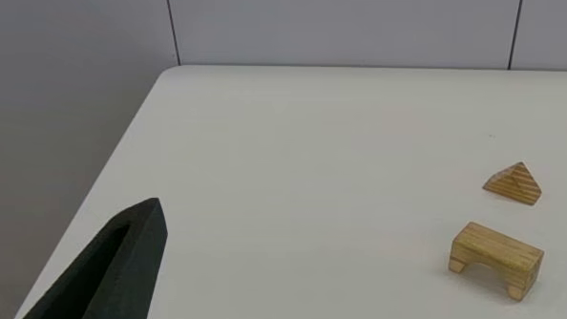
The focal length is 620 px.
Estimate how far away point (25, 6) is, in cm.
67.7
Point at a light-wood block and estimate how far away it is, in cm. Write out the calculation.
Pixel: (485, 246)
Endpoints: (452, 242), (535, 278)
Size in pixels = √((535 − 452)² + (278 − 242)²) = 90 px
Physical size ≈ 6.4 cm
Distance = focal length × physical size / size in pixels = 620 × 6.4 / 90 = 44.1 cm
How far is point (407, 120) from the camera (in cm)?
63.7
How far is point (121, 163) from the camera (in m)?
0.567
